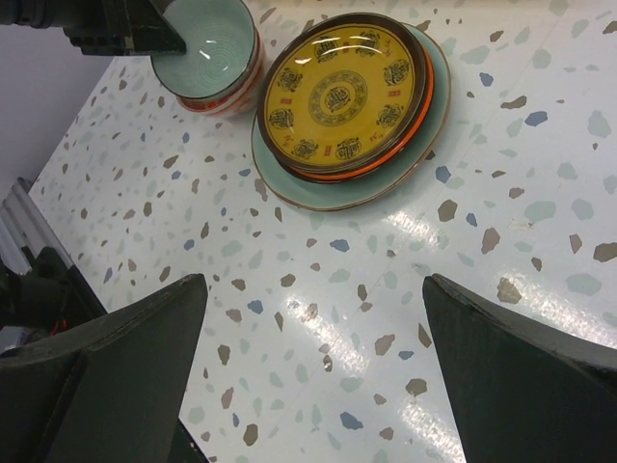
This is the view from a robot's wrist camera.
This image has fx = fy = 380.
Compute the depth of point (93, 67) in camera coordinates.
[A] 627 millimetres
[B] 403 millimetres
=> A
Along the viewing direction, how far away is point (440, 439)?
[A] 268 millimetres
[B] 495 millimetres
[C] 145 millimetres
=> A
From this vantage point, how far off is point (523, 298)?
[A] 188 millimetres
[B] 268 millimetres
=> B
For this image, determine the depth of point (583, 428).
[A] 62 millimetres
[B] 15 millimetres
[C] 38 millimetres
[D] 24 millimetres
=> A
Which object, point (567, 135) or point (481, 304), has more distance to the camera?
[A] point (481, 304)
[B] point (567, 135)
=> B
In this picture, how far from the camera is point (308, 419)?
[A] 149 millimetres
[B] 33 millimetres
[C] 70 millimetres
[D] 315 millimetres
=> D
